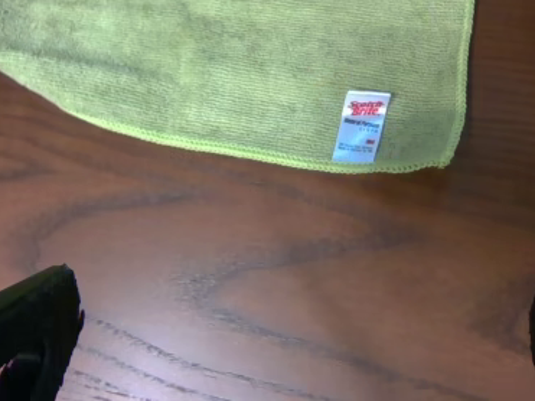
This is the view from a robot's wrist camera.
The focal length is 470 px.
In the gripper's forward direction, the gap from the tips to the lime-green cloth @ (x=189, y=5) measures 0.188 m.
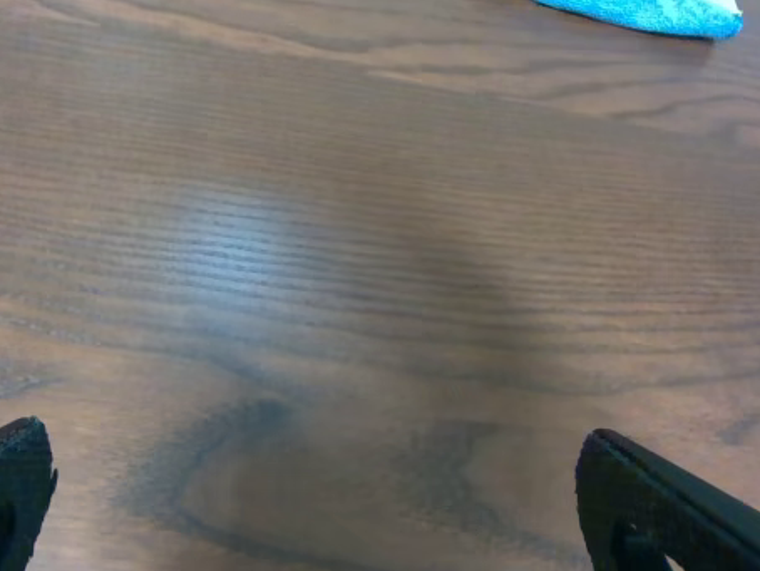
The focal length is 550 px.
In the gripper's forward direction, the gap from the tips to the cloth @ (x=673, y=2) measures 0.313 m.
